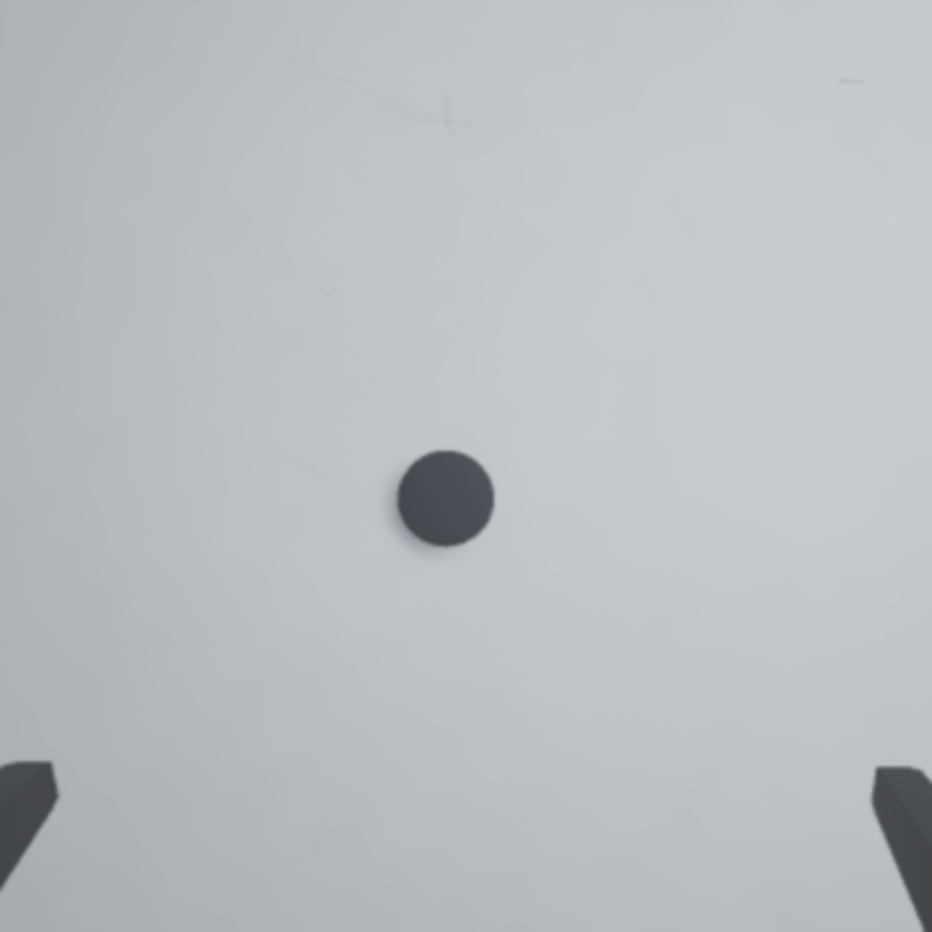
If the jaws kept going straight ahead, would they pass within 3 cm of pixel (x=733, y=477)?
No
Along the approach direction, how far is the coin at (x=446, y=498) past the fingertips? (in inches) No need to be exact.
Approximately 4 in
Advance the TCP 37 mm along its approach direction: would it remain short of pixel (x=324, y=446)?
Yes
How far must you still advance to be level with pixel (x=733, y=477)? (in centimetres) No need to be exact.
Approximately 11 cm
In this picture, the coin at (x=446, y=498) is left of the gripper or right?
Left
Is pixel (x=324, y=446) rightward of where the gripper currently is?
No
